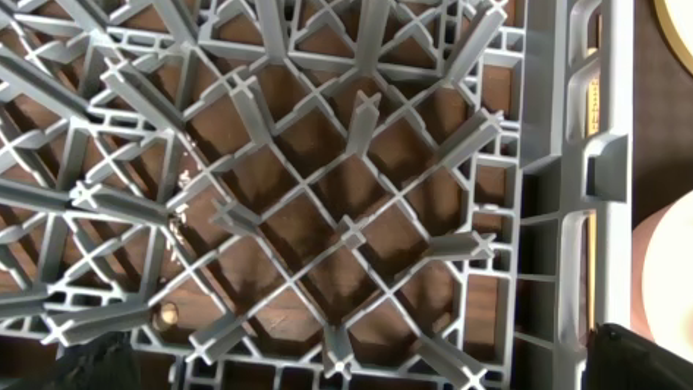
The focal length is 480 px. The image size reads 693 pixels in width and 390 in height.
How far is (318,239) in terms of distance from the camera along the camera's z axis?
277mm

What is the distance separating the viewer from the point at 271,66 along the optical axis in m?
0.286

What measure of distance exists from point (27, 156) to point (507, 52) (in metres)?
0.284

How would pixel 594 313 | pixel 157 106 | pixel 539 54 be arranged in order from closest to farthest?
pixel 594 313 → pixel 157 106 → pixel 539 54

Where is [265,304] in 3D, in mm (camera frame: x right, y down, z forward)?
(-44, 60, 266)

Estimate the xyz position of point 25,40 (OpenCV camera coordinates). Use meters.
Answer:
(-0.183, -0.088, 0.270)

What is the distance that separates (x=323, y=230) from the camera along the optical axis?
278 mm

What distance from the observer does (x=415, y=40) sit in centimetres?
29.3

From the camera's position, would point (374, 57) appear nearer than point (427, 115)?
Yes

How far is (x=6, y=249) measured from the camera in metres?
0.262

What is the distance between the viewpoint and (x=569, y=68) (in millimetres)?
238

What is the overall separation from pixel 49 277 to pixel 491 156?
25.7cm

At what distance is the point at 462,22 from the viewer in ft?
0.951

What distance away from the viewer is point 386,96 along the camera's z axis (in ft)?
0.939

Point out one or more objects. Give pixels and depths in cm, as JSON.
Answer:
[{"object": "dish rack", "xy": [321, 185], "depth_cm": 28.2}]

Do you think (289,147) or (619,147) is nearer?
(619,147)

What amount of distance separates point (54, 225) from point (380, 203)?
0.179m

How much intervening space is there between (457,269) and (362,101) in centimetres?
12.5
